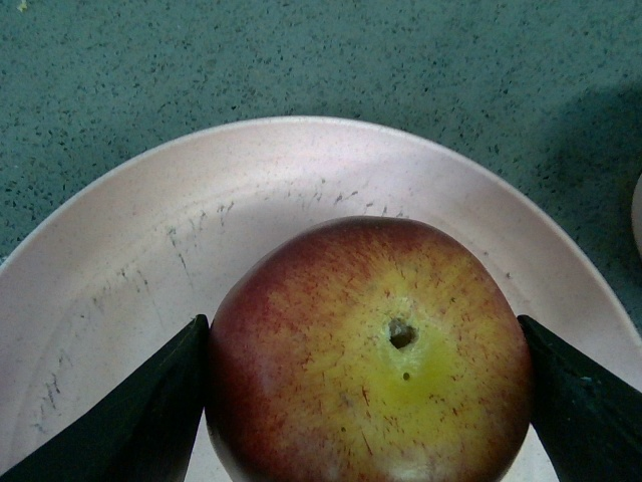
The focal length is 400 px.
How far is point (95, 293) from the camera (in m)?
0.141
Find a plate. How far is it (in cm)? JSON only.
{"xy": [143, 251], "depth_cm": 14.8}
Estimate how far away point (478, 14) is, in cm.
21.1
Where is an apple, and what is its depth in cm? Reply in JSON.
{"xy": [368, 355], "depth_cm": 7.5}
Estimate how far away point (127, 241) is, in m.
0.146
